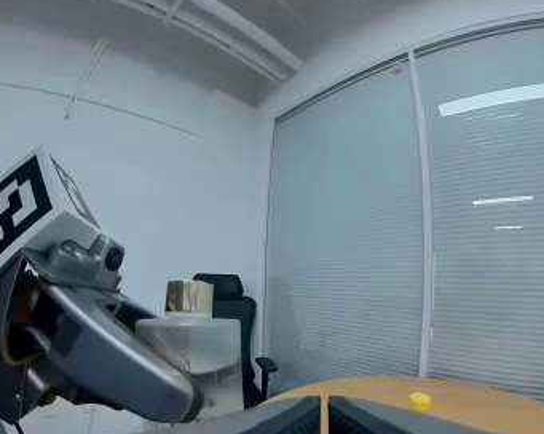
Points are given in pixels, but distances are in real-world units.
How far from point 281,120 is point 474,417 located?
6.634 ft

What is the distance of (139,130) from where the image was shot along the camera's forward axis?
5.254 ft

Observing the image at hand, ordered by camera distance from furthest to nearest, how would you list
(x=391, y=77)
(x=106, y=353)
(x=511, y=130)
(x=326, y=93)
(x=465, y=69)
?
(x=326, y=93), (x=391, y=77), (x=465, y=69), (x=511, y=130), (x=106, y=353)

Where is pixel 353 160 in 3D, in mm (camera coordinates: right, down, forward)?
(426, -318, 1265)

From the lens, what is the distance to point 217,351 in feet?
0.39

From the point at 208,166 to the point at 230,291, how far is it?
91.4 cm

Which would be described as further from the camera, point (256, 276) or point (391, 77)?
point (256, 276)

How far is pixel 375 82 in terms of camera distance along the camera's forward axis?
50.06 inches

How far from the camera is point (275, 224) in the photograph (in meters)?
1.65

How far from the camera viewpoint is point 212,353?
0.12 meters

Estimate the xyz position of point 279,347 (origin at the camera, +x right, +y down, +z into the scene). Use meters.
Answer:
(0.028, 0.813, 1.380)

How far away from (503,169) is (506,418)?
0.88 m

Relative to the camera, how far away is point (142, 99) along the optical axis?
1646 mm

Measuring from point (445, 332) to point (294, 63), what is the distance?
80.48 inches

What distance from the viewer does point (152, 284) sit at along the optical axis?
4.727 feet

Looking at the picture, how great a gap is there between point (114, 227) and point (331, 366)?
4.882 ft

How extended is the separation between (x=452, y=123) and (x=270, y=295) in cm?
140.8

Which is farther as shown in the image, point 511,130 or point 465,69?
point 465,69

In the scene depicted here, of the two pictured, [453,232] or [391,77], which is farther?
[391,77]

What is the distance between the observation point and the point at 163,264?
150.9 centimetres

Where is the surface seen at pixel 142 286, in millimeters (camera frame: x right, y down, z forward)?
(-810, 391, 1407)

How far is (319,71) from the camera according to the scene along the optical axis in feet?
5.46

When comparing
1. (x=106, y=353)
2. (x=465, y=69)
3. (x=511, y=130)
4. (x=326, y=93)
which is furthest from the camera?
(x=326, y=93)
